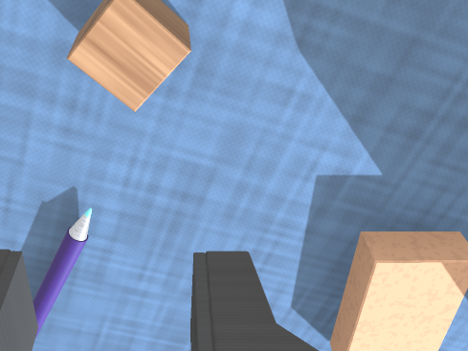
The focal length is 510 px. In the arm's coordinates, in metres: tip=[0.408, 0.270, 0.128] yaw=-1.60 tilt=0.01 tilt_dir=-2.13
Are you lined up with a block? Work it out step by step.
Block: pixel (131, 42)
Spot straight below the gripper: (139, 64)
Gap right in the picture ≈ -0.002 m
Gap up in the picture ≈ 0.008 m
Picture right, in the arm's axes = (cos(yaw), sin(yaw)) = (cos(-1.60), sin(-1.60)) = (-0.029, -1.000)
Picture up, in the arm's axes = (-sin(yaw), cos(yaw)) = (1.000, -0.029)
Move = gap right × picture right + gap up × picture up = -0.002 × (-0.029, -1.000) + 0.008 × (1.000, -0.029) = (0.008, 0.002) m
Target = tip + move = (0.408, 0.270) + (0.008, 0.002) = (0.416, 0.272) m
Distance to move = √(0.008² + 0.002²) = 0.008 m
Lined up (within 0.02 m)? 0.008 < 0.02, so yes
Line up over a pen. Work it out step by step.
Pen: pixel (60, 268)
Spot straight below the gripper: (139, 64)
Gap right in the picture ≈ -0.043 m
Gap up in the picture ≈ -0.112 m
Picture right, in the arm's axes = (cos(yaw), sin(yaw)) = (cos(-1.60), sin(-1.60)) = (-0.029, -1.000)
Picture up, in the arm's axes = (-sin(yaw), cos(yaw)) = (1.000, -0.029)
Move = gap right × picture right + gap up × picture up = -0.043 × (-0.029, -1.000) + (-0.112) × (1.000, -0.029) = (-0.111, 0.046) m
Target = tip + move = (0.408, 0.270) + (-0.111, 0.046) = (0.297, 0.316) m
Distance to move = √((-0.111)² + 0.046²) = 0.120 m
Already lined up (within 0.02 m)? 0.120 ≥ 0.02, so no
